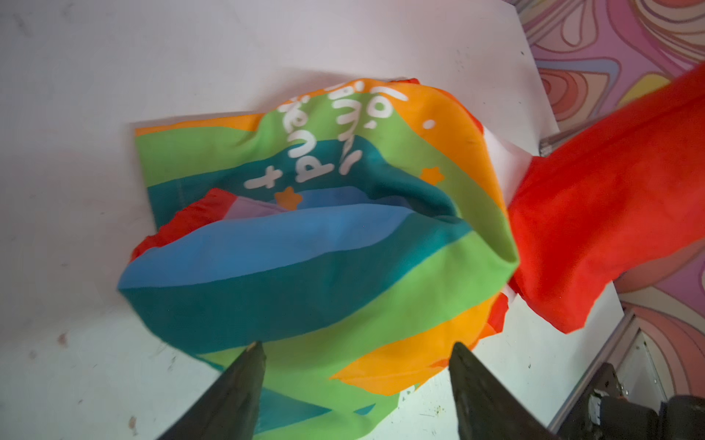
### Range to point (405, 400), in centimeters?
~23.8 cm

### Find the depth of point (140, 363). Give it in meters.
~0.157 m

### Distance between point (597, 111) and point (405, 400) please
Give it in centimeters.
~69.3 cm

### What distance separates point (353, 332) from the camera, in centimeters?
~12.2 cm

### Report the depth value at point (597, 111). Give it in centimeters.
~54.2 cm

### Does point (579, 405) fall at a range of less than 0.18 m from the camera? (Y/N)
N

